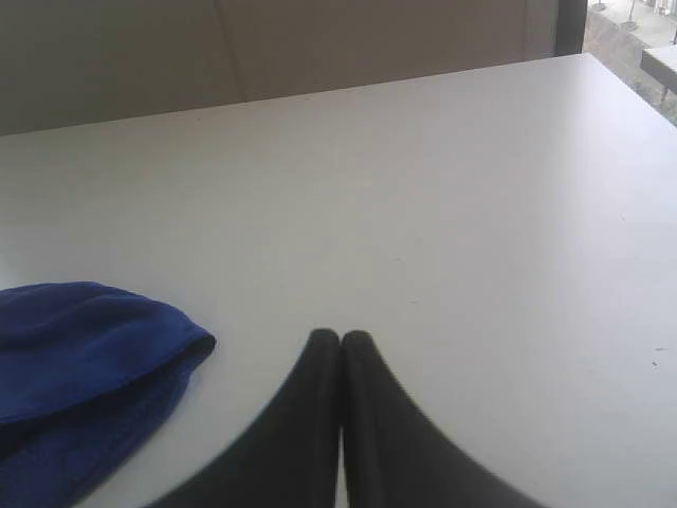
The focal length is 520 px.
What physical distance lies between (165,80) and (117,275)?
454 mm

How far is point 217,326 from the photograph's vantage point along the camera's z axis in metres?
0.367

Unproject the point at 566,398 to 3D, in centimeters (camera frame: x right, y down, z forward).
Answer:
(12.3, 8.9, 28.1)

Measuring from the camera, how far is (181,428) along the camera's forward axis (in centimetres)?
30.4

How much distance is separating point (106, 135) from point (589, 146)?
22.73 inches

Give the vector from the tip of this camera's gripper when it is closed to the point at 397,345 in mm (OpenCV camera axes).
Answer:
(36, 37, 208)

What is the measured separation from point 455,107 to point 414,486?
57.6 cm

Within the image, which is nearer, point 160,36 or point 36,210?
point 36,210

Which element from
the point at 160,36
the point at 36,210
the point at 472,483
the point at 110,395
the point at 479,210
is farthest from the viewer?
the point at 160,36

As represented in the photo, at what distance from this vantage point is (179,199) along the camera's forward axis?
1.723 feet

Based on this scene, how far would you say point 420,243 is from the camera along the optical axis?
0.408 m

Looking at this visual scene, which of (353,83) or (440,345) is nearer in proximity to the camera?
(440,345)

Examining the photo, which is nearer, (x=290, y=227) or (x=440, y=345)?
(x=440, y=345)

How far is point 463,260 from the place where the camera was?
0.384m

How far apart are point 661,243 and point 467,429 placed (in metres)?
0.205

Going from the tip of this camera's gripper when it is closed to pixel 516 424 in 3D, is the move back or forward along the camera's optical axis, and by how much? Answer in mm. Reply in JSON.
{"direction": "forward", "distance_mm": 154}

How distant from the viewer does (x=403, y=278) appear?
1.241 ft

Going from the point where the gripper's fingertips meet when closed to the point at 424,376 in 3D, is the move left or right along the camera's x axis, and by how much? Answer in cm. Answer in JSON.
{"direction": "right", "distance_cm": 5.0}

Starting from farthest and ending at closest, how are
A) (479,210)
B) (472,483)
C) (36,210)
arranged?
(36,210) > (479,210) > (472,483)

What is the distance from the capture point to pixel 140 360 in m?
0.328

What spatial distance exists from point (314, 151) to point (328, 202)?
4.24 inches

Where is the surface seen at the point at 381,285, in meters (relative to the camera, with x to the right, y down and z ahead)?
(0.032, 0.038, 0.377)

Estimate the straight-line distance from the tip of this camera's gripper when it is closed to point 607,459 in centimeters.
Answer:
19.9

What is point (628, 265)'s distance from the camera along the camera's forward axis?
0.355 metres

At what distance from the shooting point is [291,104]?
68.4 centimetres

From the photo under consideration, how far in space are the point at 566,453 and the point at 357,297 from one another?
0.161m

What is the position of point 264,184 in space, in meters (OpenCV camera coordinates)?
(-0.072, -0.048, 0.522)
